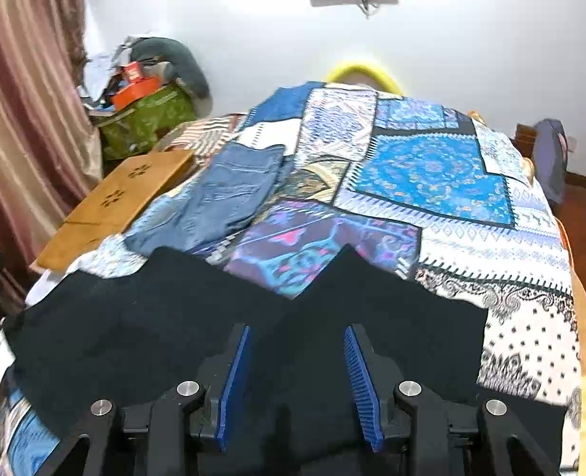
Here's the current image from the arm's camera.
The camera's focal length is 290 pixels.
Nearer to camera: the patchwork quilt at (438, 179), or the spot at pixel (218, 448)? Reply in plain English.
It looks like the spot at pixel (218, 448) is nearer.
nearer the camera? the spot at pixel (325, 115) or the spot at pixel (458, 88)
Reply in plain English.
That would be the spot at pixel (325, 115).
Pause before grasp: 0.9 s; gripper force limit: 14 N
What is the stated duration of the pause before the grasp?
0.9 s
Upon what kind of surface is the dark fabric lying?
The dark fabric is lying on a bed covered with a patterned patchwork spread.
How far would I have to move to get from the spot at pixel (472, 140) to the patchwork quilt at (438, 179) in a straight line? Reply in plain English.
My estimate is 0.172 m.
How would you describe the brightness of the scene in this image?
The scene is brightly lit, with the wall and much of the bedding clearly visible.
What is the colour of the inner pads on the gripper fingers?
The inner pads on the gripper fingers are blue.
